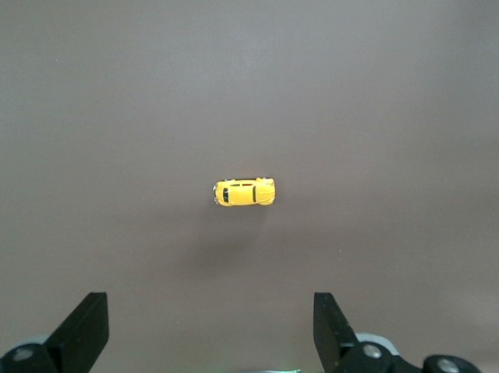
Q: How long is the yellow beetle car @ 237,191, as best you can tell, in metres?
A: 0.106
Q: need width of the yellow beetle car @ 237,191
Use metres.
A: 0.044
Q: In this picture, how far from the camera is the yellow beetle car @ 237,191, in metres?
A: 0.604
